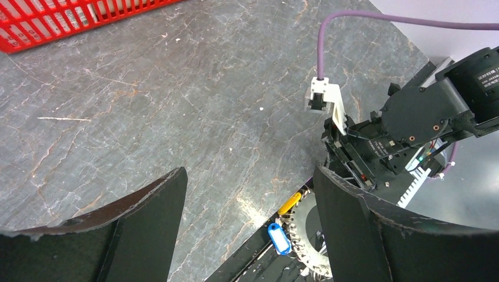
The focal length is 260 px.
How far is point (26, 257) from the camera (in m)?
0.046
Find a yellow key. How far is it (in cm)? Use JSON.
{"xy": [295, 198], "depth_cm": 41.8}
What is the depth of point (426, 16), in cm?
62.7
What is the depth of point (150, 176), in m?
0.377
